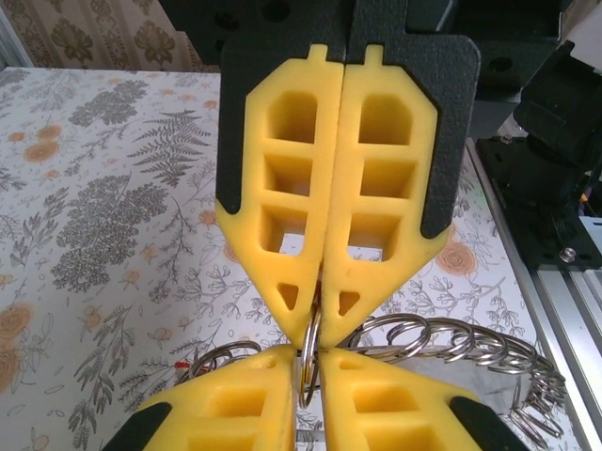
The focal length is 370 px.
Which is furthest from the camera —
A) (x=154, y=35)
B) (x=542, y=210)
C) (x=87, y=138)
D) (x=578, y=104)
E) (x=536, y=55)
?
(x=154, y=35)

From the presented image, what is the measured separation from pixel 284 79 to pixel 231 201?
0.091ft

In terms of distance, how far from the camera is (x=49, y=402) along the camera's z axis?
0.262 metres

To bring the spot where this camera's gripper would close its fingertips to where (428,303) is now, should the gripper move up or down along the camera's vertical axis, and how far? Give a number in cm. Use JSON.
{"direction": "down", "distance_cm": 3.3}

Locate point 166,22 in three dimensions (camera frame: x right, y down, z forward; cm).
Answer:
(-22.1, -32.9, 58.5)

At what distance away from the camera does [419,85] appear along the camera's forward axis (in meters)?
0.072

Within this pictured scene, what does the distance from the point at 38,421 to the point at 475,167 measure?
48.1 centimetres

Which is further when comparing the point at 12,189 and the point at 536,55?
the point at 12,189

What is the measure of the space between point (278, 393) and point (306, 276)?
2.4 cm

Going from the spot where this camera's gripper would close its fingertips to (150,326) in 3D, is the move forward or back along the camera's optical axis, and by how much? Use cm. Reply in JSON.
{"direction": "forward", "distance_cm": 20.8}

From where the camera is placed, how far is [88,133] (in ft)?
1.565

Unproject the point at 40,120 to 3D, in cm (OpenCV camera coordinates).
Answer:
(-36.1, -14.5, 49.7)

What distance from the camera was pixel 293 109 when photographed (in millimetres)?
80

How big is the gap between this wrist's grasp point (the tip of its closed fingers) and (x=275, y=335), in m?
0.213

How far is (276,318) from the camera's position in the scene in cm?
8.3

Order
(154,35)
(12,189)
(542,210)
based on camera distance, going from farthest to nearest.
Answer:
1. (154,35)
2. (12,189)
3. (542,210)

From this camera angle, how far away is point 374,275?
0.078m

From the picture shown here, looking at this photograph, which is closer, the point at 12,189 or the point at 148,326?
the point at 148,326

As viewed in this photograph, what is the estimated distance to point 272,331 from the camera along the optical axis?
11.83 inches

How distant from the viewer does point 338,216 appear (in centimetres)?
7.8

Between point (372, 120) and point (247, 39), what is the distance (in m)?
0.031

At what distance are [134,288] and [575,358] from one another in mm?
371

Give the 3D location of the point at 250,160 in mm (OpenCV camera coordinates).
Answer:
(-11, -14, 78)

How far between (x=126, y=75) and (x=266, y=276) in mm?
624

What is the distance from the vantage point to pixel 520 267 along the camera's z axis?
34.6 centimetres

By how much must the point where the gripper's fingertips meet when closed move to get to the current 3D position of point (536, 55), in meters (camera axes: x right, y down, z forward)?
(0.060, -0.079, 0.002)
